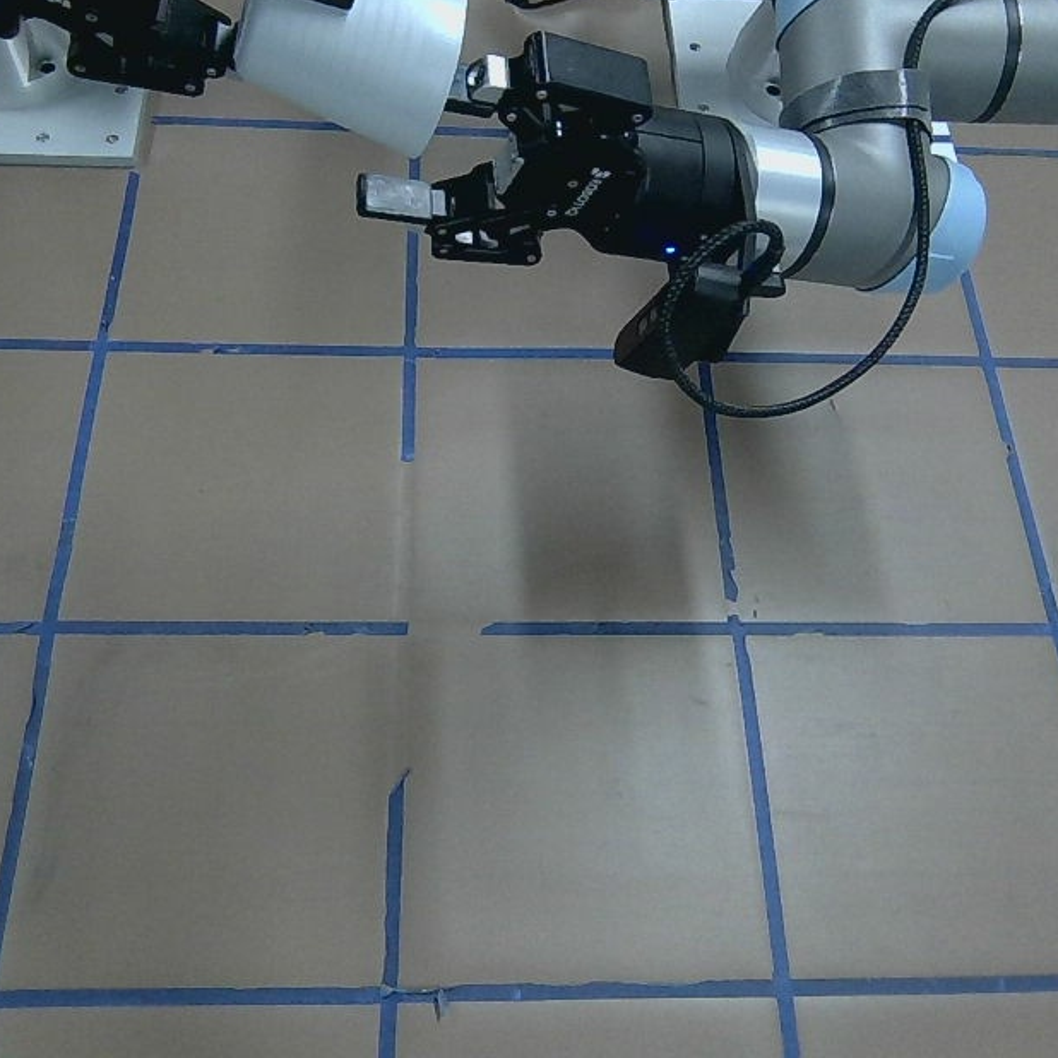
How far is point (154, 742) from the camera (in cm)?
80.4
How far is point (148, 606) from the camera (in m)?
0.85
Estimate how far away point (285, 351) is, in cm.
96.2
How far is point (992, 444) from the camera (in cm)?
94.9
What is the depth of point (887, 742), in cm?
82.8
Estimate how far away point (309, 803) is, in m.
0.79
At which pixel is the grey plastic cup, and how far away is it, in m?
(384, 71), 0.492 m
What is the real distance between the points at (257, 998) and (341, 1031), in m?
0.06
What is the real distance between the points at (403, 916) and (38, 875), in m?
0.23
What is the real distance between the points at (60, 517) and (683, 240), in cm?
53.4
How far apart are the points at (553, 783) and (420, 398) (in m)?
0.32
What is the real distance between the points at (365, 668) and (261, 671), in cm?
7.2
